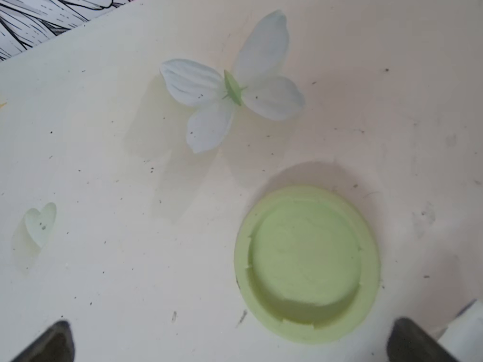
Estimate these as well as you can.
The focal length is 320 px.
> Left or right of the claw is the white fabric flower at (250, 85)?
right
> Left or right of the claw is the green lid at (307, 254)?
right
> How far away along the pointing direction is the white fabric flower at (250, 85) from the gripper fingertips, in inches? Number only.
6.4
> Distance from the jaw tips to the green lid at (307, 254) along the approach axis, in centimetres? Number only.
8.1
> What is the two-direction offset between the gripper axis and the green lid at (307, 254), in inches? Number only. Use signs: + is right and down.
[1.7, 1.8]
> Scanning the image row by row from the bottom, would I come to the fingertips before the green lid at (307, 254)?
yes
